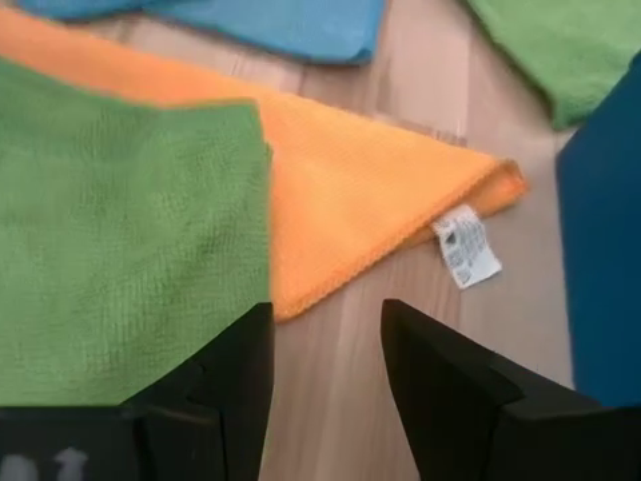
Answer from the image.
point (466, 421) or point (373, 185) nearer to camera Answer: point (466, 421)
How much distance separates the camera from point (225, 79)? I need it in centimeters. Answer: 17.3
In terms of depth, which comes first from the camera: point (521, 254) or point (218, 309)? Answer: point (218, 309)
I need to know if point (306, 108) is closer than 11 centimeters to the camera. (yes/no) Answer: No
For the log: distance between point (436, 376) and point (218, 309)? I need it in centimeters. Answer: 7.3
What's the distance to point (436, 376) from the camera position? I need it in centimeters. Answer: 7.6
